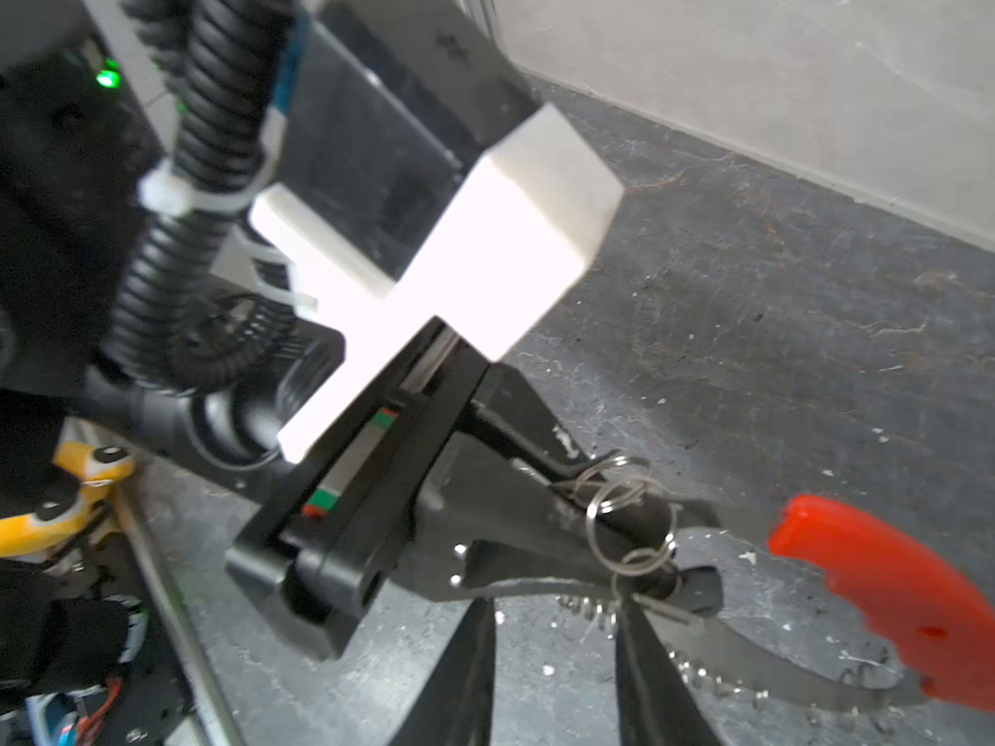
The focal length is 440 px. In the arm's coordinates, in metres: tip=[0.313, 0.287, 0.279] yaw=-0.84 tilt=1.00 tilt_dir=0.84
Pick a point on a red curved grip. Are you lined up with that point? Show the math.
Red curved grip: pixel (920, 604)
Where the gripper would land if lowered vertically: (619, 634)
Gap right in the image ≈ 0.087 m
Gap up in the image ≈ 0.004 m
Image right, in the arm's axes = (cos(yaw), sin(yaw)) = (cos(-0.84), sin(-0.84)) = (0.667, -0.745)
Image up, in the arm's axes = (-sin(yaw), cos(yaw)) = (0.745, 0.667)
Move = gap right × image right + gap up × image up = 0.087 × (0.667, -0.745) + 0.004 × (0.745, 0.667) = (0.061, -0.062) m
New position = tip + move = (0.313, 0.287) + (0.061, -0.062) = (0.374, 0.225) m
Length of the move = √(0.061² + (-0.062)²) = 0.087 m
Lined up (within 0.02 m)? 0.087 ≥ 0.02, so no
